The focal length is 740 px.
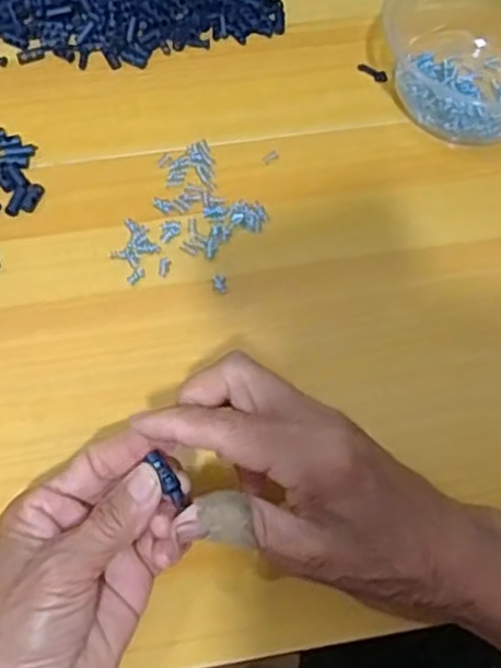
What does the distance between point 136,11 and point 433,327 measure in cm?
29.9

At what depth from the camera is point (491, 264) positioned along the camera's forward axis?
444 millimetres

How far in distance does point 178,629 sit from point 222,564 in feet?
0.113

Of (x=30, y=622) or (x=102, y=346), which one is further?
(x=102, y=346)

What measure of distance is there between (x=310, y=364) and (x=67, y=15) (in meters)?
0.307

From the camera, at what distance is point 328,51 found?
0.523 m

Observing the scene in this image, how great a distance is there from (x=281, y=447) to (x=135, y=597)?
10.5cm

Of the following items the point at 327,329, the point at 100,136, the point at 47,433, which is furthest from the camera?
the point at 100,136

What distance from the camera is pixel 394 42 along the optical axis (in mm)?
483

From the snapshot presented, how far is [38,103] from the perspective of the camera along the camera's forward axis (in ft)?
1.575

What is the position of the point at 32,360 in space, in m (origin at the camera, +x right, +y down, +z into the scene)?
(-0.118, 0.014, 0.395)

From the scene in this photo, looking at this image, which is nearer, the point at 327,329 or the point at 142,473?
the point at 142,473

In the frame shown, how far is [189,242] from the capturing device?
0.436 meters

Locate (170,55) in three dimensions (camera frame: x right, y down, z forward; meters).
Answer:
(-0.057, -0.199, 0.512)

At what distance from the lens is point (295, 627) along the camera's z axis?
34.5cm

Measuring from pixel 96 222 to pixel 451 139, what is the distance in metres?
0.235

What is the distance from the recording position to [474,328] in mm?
425

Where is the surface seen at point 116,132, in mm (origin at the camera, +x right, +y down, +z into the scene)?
(-89, -133, 475)

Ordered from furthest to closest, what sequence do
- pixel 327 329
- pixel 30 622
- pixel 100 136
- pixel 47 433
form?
pixel 100 136
pixel 327 329
pixel 47 433
pixel 30 622

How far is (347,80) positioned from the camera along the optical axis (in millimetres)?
511

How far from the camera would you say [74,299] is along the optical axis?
41.5cm

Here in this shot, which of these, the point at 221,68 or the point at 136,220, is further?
the point at 221,68

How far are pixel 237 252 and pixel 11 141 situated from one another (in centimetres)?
16.7
